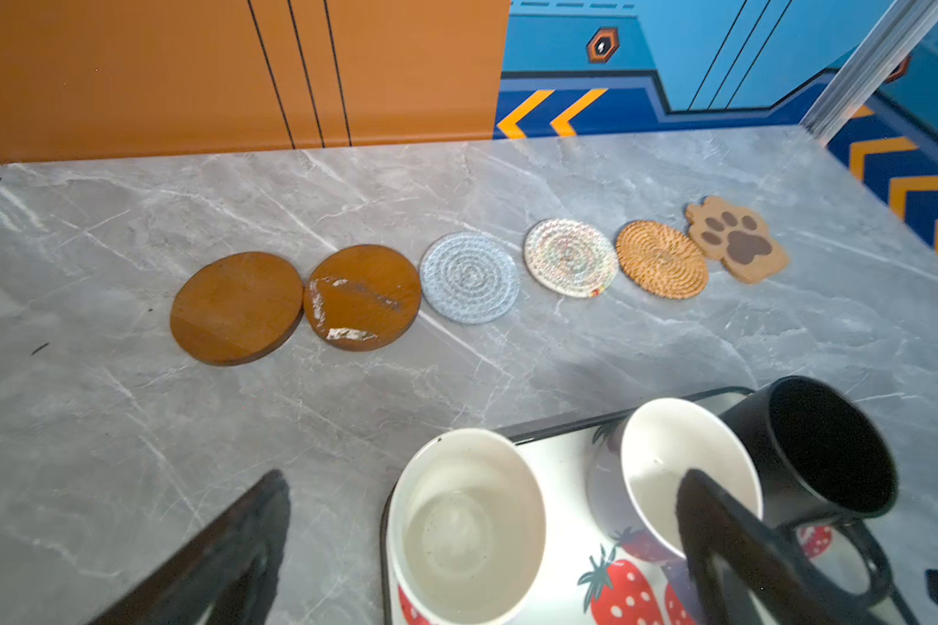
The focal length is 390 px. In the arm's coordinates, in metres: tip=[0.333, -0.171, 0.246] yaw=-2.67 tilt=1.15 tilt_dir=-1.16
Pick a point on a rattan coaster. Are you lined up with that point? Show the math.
Rattan coaster: pixel (660, 255)
Where the gripper would land, going straight down: (439, 569)
Offset right in the picture ≈ 0.239 m
Offset up in the picture ≈ 0.279 m
Picture right, in the arm's axes = (cos(yaw), sin(yaw)) = (cos(-2.67), sin(-2.67)) = (-0.891, -0.454)
Picture up, in the arm's axes = (-sin(yaw), cos(yaw)) = (0.454, -0.891)
Move = offset right × picture right + offset up × picture up = 0.239 × (-0.891, -0.454) + 0.279 × (0.454, -0.891) = (-0.086, -0.357) m
New position = tip + move = (0.333, -0.171) + (-0.086, -0.357) = (0.247, -0.528) m
Length of the move = √((-0.086)² + (-0.357)²) = 0.367 m
Lined up (within 0.02 m)? 0.367 ≥ 0.02, so no
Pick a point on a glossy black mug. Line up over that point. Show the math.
Glossy black mug: pixel (817, 447)
Where the gripper would land, going straight down: (439, 569)
Offset right in the picture ≈ 0.275 m
Offset up in the picture ≈ 0.066 m
Picture right, in the arm's axes = (cos(yaw), sin(yaw)) = (cos(-2.67), sin(-2.67)) = (-0.891, -0.454)
Picture up, in the arm's axes = (-sin(yaw), cos(yaw)) = (0.454, -0.891)
Move = offset right × picture right + offset up × picture up = 0.275 × (-0.891, -0.454) + 0.066 × (0.454, -0.891) = (-0.215, -0.184) m
New position = tip + move = (0.333, -0.171) + (-0.215, -0.184) = (0.118, -0.355) m
Length of the move = √((-0.215)² + (-0.184)²) = 0.283 m
Lined up already (within 0.02 m)? 0.283 ≥ 0.02, so no
